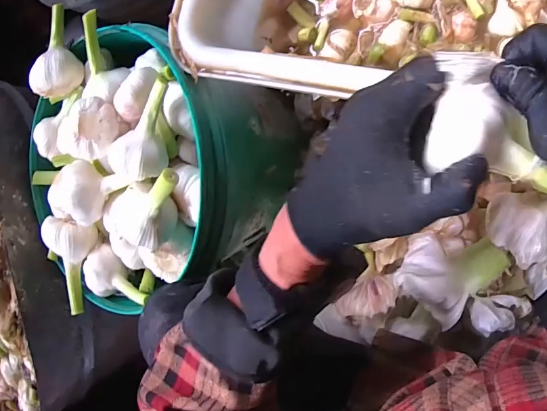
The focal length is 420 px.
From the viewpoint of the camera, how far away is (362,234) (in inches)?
8.59

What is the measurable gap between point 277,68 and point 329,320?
29.7 cm

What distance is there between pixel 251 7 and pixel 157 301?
33.0 cm

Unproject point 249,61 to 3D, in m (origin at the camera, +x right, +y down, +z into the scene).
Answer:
(-0.027, -0.124, 0.359)

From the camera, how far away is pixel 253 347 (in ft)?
0.81

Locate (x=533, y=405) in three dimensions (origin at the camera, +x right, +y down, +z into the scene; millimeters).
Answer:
(144, 132, 201)

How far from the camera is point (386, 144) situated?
0.677 feet

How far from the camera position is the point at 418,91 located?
0.673ft

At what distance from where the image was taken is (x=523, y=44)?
19.9 centimetres

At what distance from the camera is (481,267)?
38.4 cm

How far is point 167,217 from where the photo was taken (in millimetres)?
394

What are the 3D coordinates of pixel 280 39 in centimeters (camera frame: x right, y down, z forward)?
(-0.1, -18.9, 46.3)

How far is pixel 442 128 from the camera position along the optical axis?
0.700ft

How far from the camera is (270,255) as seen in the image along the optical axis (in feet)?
0.82
